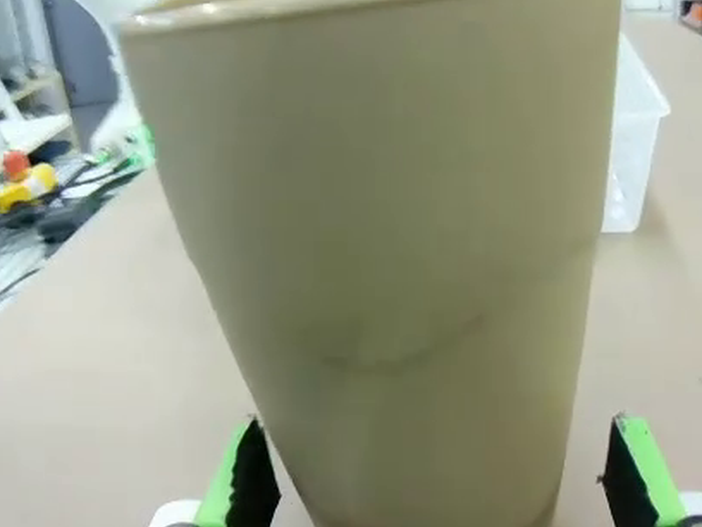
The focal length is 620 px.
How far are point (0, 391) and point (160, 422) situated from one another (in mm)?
104

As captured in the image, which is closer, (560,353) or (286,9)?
(286,9)

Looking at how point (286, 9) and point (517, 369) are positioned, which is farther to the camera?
point (517, 369)

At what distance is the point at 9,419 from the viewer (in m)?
0.26

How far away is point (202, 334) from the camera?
0.30 meters

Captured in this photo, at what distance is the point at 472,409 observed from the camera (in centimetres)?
10.1

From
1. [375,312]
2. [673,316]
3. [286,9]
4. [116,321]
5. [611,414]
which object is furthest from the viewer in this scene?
[116,321]

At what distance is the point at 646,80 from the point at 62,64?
528.5 cm

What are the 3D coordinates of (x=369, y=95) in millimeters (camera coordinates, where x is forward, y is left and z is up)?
(69, -2, 19)

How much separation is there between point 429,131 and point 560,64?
20mm

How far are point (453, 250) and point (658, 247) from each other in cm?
25.8

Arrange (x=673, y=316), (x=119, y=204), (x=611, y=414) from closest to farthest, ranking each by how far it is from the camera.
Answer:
1. (x=611, y=414)
2. (x=673, y=316)
3. (x=119, y=204)

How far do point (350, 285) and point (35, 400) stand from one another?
24.6 centimetres

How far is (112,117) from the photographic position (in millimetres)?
872

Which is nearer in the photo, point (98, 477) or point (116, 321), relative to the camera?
point (98, 477)

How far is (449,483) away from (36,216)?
0.82 metres

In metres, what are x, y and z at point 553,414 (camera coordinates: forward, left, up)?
(0.114, -0.039, -0.029)

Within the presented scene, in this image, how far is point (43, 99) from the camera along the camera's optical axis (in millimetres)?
3235

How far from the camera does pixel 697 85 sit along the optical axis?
0.53 metres

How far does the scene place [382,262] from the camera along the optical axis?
8.3cm

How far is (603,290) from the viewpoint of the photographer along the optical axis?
0.902ft

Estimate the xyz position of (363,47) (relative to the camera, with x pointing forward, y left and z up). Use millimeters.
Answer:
(66, -1, 24)

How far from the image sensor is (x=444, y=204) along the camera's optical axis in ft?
0.26
